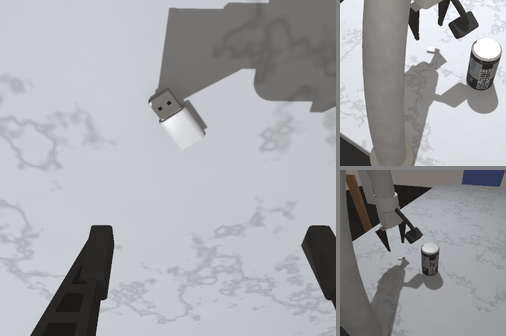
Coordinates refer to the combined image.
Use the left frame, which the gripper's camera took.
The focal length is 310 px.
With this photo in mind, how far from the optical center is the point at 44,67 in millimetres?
147

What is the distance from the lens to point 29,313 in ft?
0.930

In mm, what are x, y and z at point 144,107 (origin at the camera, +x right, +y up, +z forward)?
(-12, 31, 161)

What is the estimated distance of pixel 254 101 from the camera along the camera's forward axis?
0.526 ft

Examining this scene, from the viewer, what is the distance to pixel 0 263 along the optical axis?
23.8 cm

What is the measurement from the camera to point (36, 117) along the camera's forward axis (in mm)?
163

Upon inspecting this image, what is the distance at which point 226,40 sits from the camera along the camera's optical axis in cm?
14.2

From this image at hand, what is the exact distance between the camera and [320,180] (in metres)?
0.192

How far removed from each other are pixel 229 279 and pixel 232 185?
0.324ft

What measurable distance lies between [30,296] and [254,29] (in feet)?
0.867

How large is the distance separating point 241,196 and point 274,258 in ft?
0.236

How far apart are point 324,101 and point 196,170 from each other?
7.5cm

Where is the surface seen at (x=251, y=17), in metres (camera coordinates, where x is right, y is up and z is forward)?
(0.036, 0.065, 0.136)

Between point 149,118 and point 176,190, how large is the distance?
0.173 feet

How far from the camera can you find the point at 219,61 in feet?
0.483

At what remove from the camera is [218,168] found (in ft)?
0.609

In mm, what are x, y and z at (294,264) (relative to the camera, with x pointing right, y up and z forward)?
(96, -74, 244)
